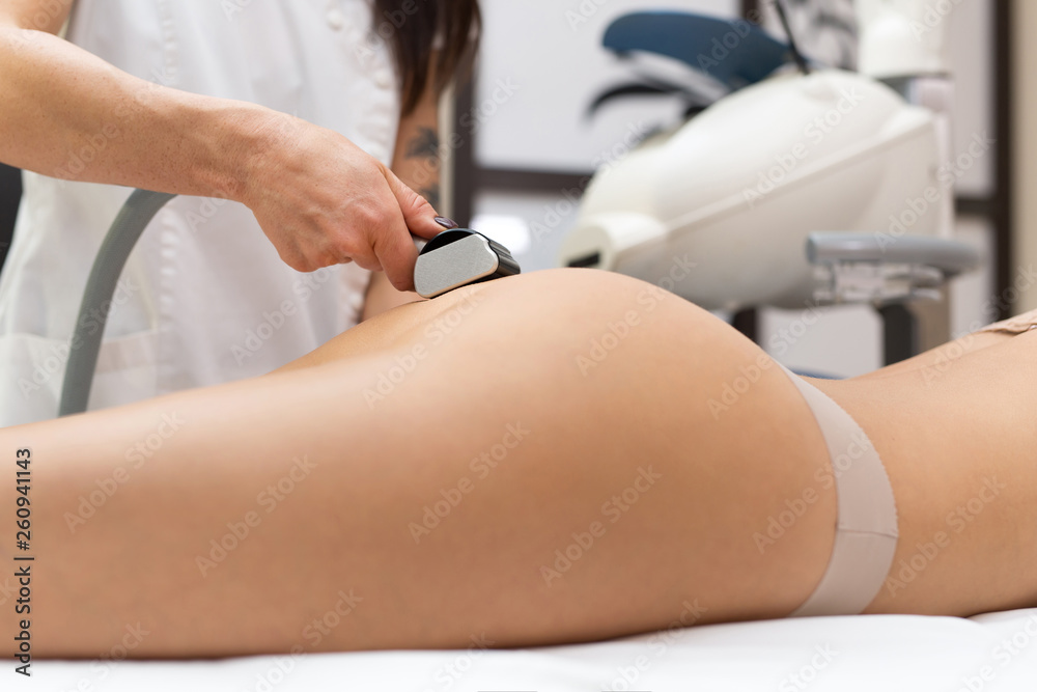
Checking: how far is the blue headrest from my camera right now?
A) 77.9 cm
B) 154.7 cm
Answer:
B
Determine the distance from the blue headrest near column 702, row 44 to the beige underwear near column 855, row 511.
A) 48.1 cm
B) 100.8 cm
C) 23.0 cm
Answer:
B
